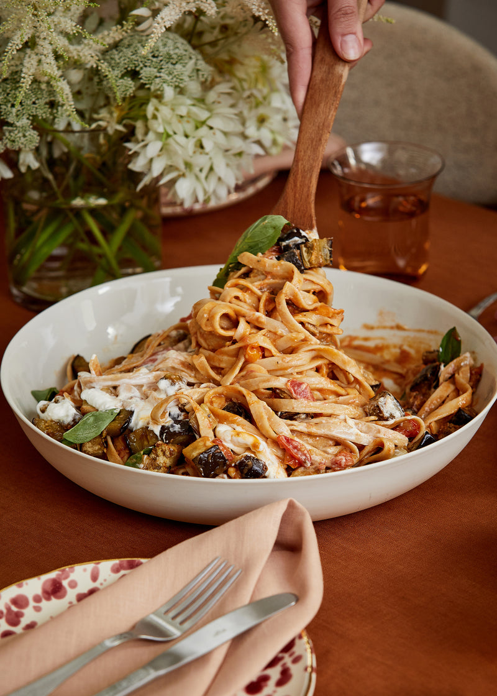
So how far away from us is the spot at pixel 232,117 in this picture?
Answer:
83.0 centimetres.
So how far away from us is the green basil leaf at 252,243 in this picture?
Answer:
71.3 centimetres.
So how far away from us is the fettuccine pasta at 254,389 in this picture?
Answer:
67.7 centimetres.
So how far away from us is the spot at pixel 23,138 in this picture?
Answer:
77.1 centimetres.
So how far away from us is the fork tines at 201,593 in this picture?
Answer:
54.4 centimetres.
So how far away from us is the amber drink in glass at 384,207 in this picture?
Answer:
86.3 centimetres.
